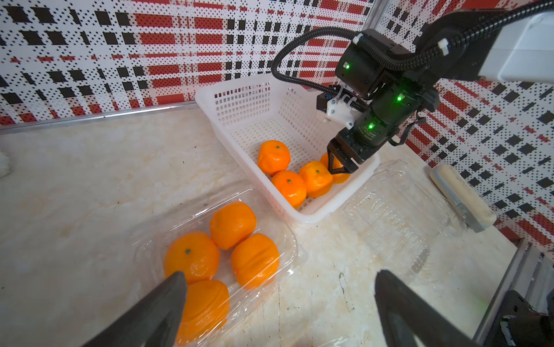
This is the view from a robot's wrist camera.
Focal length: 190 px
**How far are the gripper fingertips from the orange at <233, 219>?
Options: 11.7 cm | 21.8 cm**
21.8 cm

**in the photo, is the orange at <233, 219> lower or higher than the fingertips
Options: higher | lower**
higher

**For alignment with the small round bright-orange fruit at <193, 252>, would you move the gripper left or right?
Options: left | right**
left

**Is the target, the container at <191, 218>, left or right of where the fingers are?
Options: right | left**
left

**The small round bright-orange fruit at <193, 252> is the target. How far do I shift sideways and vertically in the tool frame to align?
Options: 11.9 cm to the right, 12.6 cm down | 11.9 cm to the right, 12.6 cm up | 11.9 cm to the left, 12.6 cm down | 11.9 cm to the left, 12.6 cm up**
11.9 cm to the left, 12.6 cm down

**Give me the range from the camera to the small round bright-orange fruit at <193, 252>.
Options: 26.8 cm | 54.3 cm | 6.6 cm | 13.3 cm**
26.8 cm

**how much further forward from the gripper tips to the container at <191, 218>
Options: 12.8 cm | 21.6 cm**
21.6 cm

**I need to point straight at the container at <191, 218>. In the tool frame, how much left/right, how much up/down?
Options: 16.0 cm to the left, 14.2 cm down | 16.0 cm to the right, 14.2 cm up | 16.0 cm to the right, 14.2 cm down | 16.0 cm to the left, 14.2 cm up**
16.0 cm to the left, 14.2 cm down

